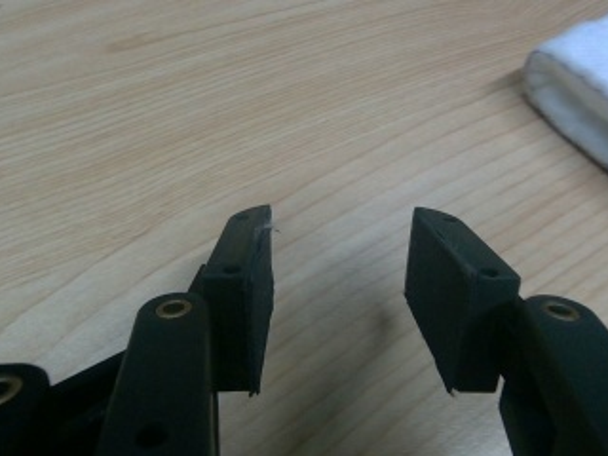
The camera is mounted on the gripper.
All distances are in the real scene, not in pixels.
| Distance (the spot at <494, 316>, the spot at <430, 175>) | 7.7 centimetres |
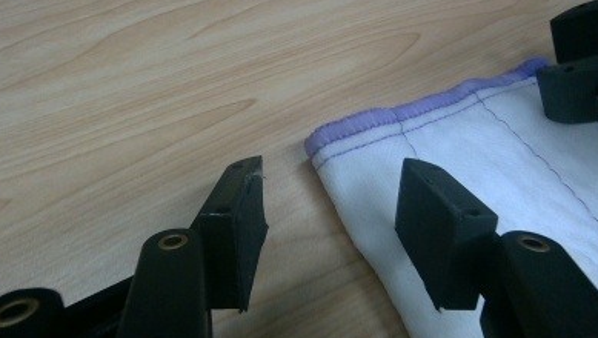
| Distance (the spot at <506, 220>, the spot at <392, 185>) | 3.8 centimetres |
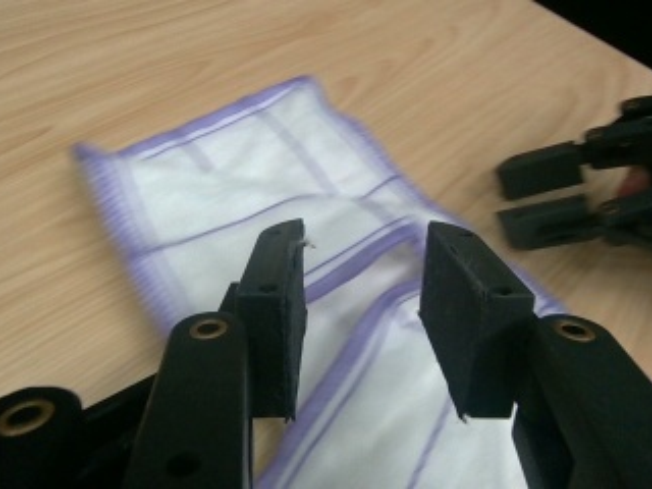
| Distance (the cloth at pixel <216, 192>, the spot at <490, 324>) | 13.5 centimetres |
